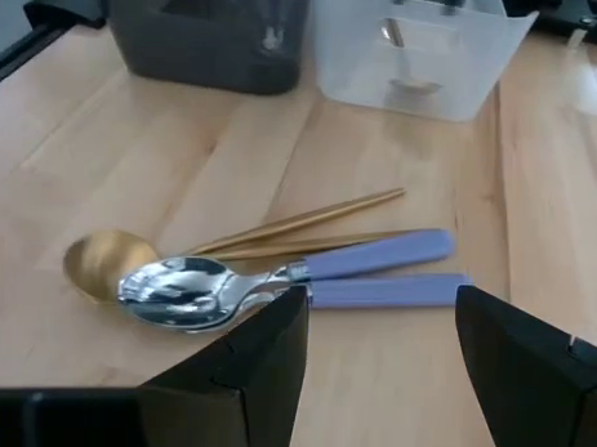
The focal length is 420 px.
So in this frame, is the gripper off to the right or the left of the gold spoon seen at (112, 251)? right
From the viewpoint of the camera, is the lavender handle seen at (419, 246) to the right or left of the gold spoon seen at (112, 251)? right
